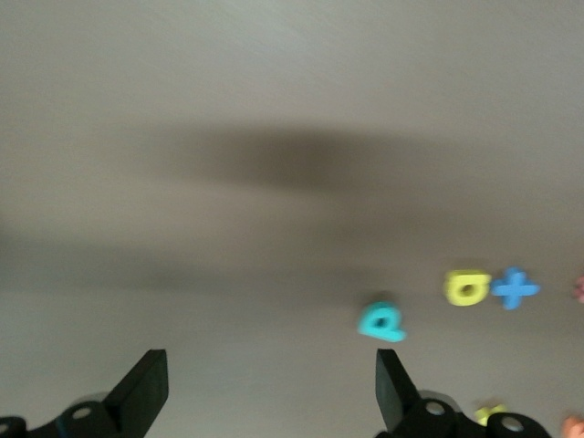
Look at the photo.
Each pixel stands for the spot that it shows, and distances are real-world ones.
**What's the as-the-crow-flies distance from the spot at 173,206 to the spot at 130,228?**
32 millimeters.

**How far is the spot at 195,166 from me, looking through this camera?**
207 millimeters.

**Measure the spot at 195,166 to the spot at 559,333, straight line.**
287 millimeters.

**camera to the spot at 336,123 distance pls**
200 millimeters.

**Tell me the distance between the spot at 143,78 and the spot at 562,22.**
222 millimeters.

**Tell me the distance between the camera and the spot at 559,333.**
263 millimeters.

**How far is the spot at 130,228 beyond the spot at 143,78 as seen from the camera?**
33 millimeters.

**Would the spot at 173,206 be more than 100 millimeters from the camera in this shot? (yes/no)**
Yes.

